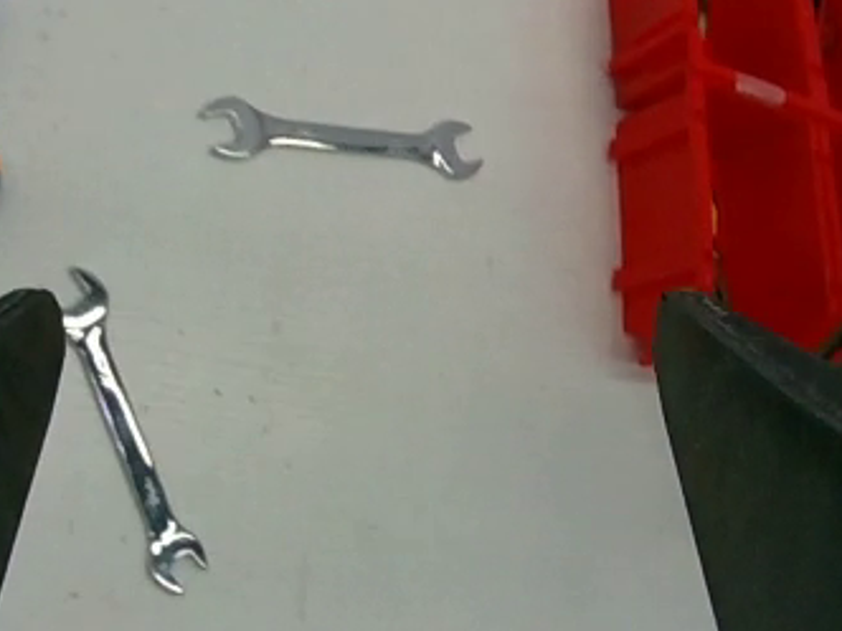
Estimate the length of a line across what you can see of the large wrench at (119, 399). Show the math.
Actual size ~ 13.4 cm
Endpoints: (73, 270), (175, 556)
Apparent size = sqrt((175 - 73)**2 + (556 - 270)**2) = 304 px
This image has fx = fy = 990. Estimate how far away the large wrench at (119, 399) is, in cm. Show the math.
Distance from the camera = focal length * actual size / apparent size = 990 * 13.4 / 304 = 43.6 cm
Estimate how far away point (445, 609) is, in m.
0.50
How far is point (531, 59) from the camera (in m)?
0.63
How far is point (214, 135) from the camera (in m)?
0.50
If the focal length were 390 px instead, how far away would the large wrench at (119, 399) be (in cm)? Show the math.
Distance from the camera = focal length * actual size / apparent size = 390 * 13.4 / 304 = 17.2 cm
